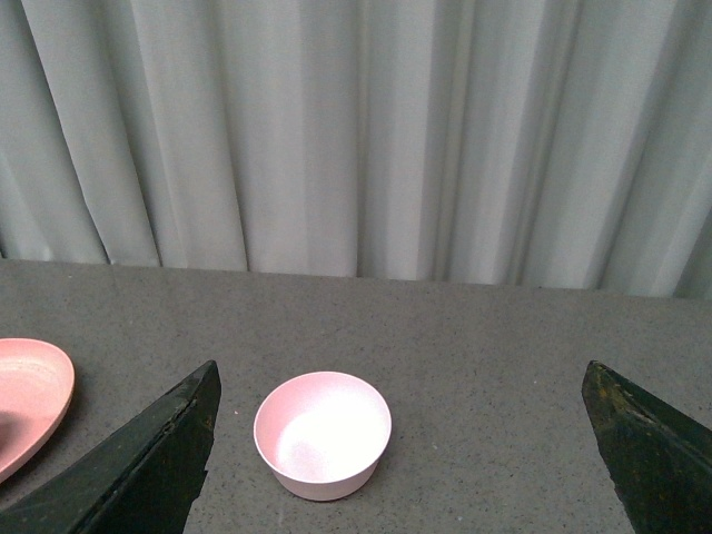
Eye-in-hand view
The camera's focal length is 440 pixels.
the surface at (660, 273) range from camera	65 centimeters
camera depth of the bowl at pixel (322, 434)	43 centimeters
camera-to-surface at (280, 219) distance	66 centimeters
depth at the surface at (240, 71)	56 centimeters
more distant: the surface at (470, 407) or the surface at (191, 71)	the surface at (191, 71)
